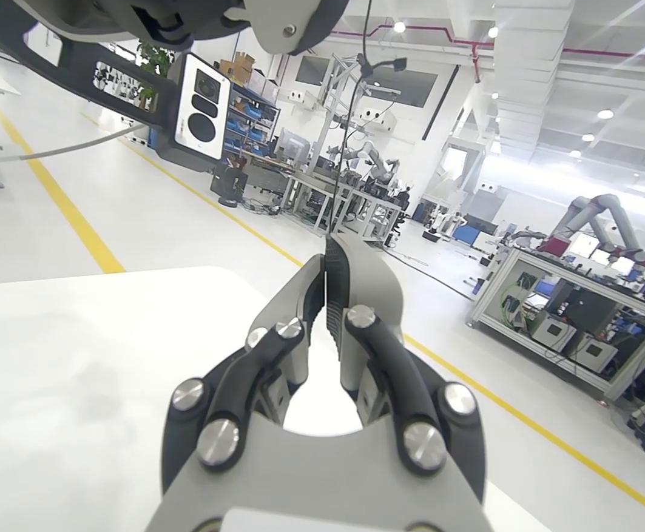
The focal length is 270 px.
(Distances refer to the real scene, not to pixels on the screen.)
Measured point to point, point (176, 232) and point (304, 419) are 2.32 meters apart.
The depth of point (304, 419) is 0.34 meters.
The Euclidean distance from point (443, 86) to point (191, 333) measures 7.66 meters.
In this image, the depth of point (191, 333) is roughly 0.39 meters.
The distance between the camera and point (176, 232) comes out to 2.26 meters.
